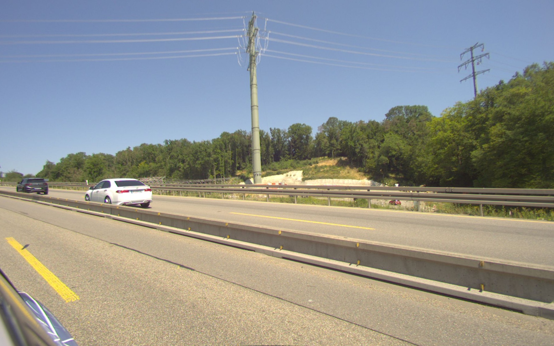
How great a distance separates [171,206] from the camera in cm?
1463

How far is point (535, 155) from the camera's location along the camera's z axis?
1791 inches

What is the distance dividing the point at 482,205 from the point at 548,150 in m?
47.7

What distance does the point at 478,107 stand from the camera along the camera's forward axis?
65697mm

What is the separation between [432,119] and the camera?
79.7 m

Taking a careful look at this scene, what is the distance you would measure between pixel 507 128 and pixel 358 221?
5613cm

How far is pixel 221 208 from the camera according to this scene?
13228 mm

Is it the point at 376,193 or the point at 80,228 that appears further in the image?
the point at 376,193

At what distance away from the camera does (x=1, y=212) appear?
1366 cm

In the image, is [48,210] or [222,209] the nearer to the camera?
[222,209]

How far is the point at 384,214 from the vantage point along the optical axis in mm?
10084

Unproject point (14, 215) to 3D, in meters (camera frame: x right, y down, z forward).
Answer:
(-10.93, 1.78, 12.19)

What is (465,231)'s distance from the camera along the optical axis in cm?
706

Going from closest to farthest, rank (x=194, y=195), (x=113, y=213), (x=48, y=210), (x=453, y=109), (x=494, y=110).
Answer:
(x=113, y=213) < (x=48, y=210) < (x=194, y=195) < (x=494, y=110) < (x=453, y=109)

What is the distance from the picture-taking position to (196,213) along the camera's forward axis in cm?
1146

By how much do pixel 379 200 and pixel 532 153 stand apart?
169ft

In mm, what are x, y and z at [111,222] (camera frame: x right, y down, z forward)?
(-5455, 1655, 9731)

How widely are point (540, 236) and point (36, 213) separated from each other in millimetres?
17420

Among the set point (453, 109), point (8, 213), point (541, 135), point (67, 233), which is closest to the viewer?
point (67, 233)

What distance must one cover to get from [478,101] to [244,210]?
244 feet

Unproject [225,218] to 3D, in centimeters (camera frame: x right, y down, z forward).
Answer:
(-165, 157, 1011)

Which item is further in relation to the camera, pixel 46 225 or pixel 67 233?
pixel 46 225

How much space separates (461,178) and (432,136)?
14221 mm
